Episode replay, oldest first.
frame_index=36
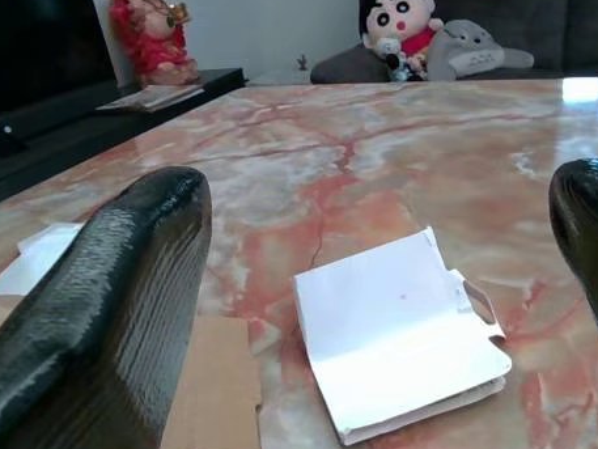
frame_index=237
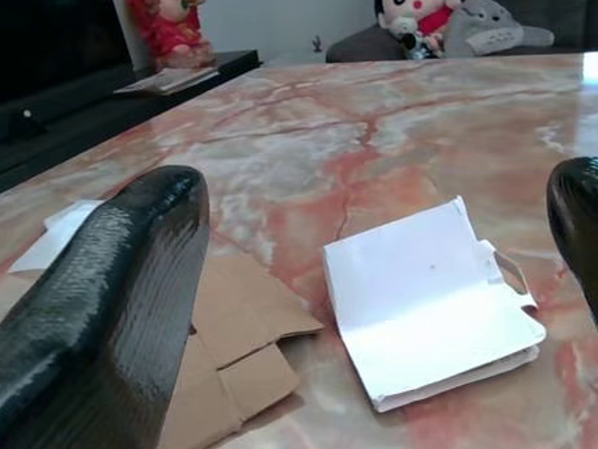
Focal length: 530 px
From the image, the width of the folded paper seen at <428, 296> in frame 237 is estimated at 0.093 m.
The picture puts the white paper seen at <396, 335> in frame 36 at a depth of 0.276 m.
